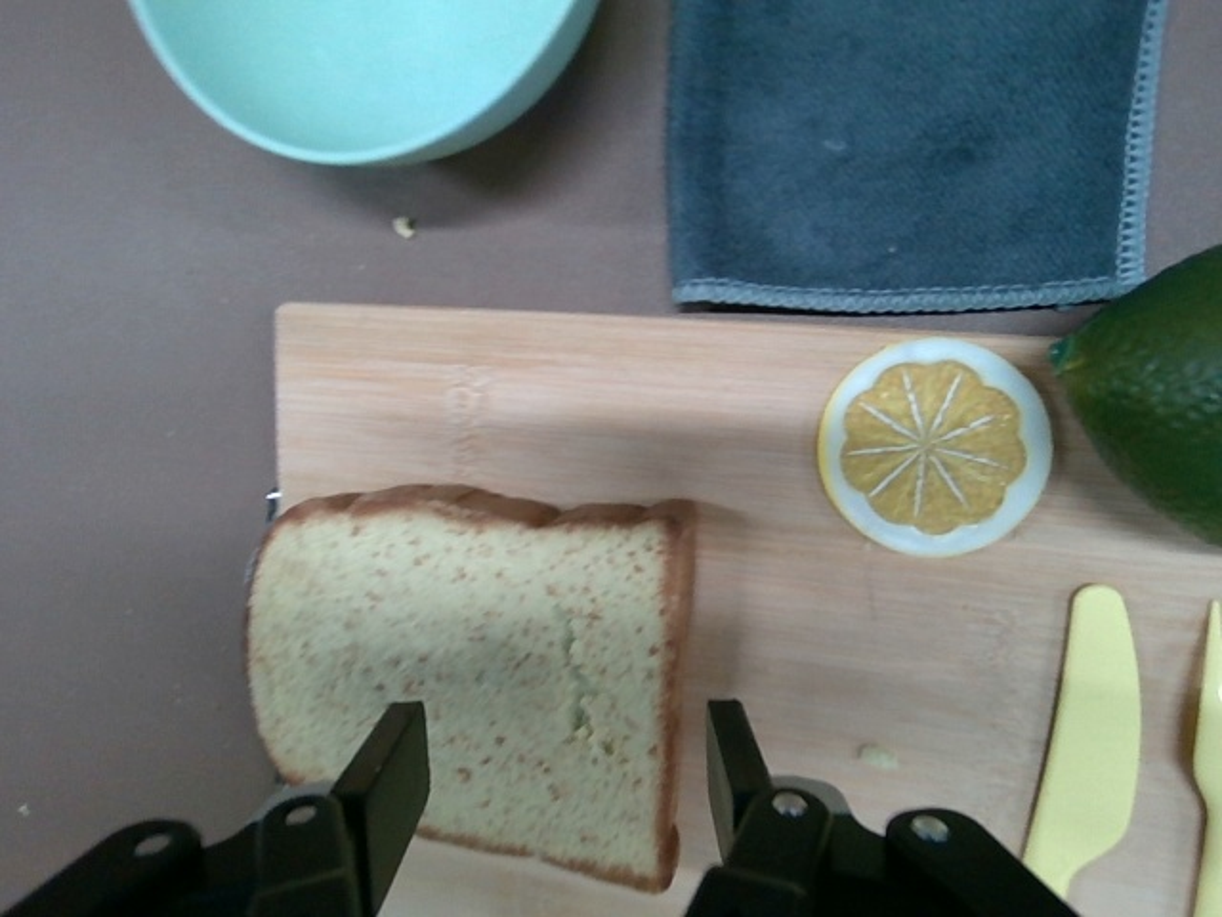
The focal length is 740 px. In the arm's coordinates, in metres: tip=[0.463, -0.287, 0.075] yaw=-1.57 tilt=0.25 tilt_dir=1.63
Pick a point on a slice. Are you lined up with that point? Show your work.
Slice: pixel (480, 652)
Spot straight below the gripper: (618, 649)
Error right in the image ~ -0.042 m
Error up in the image ~ -0.005 m
Image right, in the arm's axes = (cos(yaw), sin(yaw)) = (cos(-1.57), sin(-1.57)) = (0.001, -1.000)
Image up, in the arm's axes = (-sin(yaw), cos(yaw)) = (1.000, 0.001)
Move = error right * image right + error up * image up = -0.042 * (0.001, -1.000) + (-0.005) * (1.000, 0.001) = (-0.005, 0.042) m
Goal = tip + move = (0.463, -0.287) + (-0.005, 0.042) = (0.458, -0.245) m
Length of the move = sqrt((-0.005)**2 + 0.042**2) = 0.042 m
Lined up (within 0.02 m)? 0.042 >= 0.02, so no
